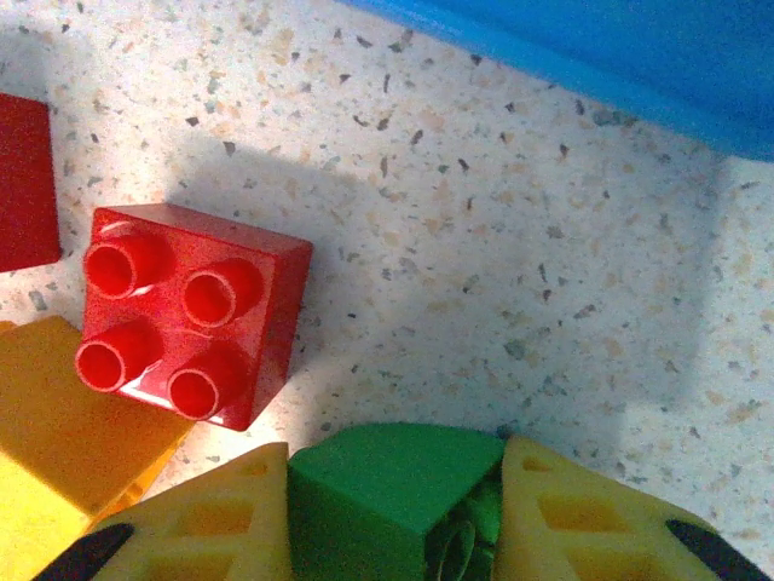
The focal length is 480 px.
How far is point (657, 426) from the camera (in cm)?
9.0
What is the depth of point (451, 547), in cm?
7.7
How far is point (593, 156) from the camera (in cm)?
8.1
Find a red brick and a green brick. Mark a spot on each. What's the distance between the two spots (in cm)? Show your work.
Red brick: at (188, 316), depth ~ 7.7 cm
Green brick: at (387, 478), depth ~ 7.6 cm
Offset in the image plane ~ 4.2 cm
Depth offset = 7.7 - 7.6 = 0.1 cm
Straight-line distance = sqrt(offset in the image plane**2 + depth offset**2) = sqrt(4.2**2 + 0.1**2) = 4.2 cm
